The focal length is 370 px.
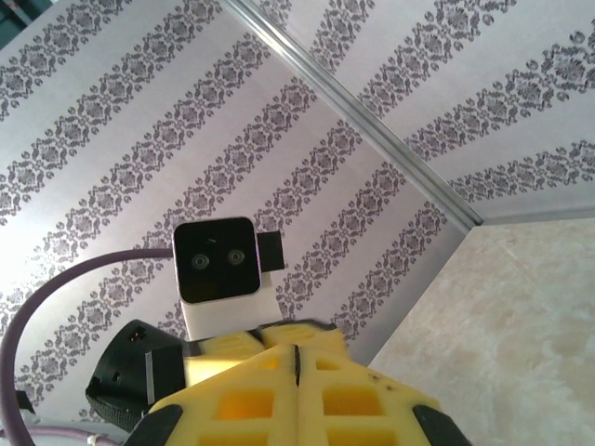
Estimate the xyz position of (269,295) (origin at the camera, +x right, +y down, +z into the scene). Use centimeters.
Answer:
(-1.5, 3.7, 19.8)

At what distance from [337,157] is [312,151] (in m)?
0.06

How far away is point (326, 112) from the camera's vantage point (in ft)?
2.61

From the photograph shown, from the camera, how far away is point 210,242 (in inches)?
7.53

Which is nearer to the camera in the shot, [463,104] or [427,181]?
[463,104]

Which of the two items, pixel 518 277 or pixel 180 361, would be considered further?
pixel 518 277

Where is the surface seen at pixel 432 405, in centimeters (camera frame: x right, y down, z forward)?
(2.4, 3.1, 6.4)

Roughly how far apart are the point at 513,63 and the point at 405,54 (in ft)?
0.56

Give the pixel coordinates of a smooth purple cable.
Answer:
[65, 274]

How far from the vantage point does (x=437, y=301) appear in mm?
697

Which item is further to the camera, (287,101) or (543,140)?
(287,101)

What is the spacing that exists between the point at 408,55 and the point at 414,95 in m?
0.08

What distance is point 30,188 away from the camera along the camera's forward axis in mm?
689

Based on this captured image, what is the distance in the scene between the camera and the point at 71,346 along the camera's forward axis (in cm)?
69.4

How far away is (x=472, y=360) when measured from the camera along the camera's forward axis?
0.51m

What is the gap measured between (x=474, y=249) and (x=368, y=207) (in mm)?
229

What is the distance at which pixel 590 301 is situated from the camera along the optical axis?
1.404 ft

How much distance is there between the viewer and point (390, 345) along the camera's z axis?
2.365 ft
